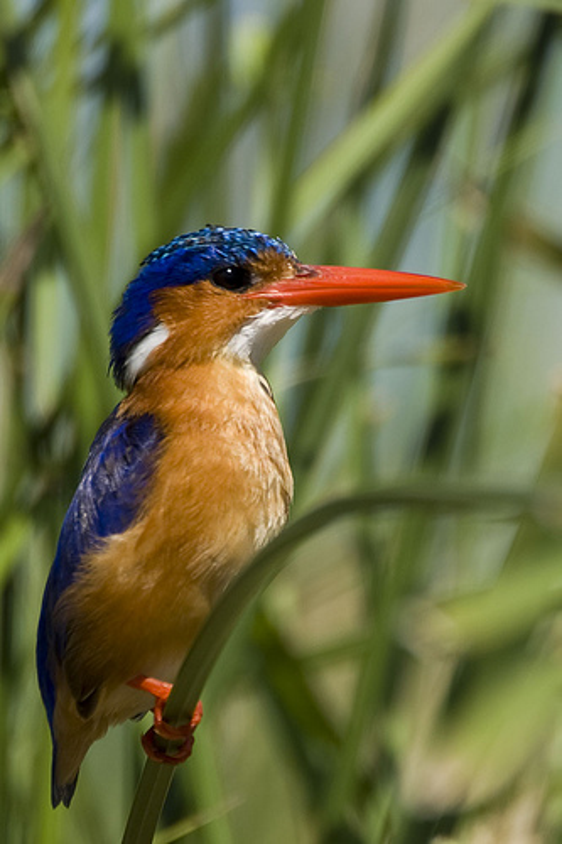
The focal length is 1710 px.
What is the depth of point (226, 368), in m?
0.297
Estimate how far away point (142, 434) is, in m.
0.291
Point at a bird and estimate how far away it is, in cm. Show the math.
Location: (179, 478)
Opposite edges: (53, 802), (270, 240)
Span in the image = √((270 - 53)² + (802 - 240)²) = 602 px
Actual span ≈ 10.2 cm
Depth = focal length · actual span / span in the image = 1710 · 10.2 / 602 = 29.0 cm
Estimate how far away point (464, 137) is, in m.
0.380
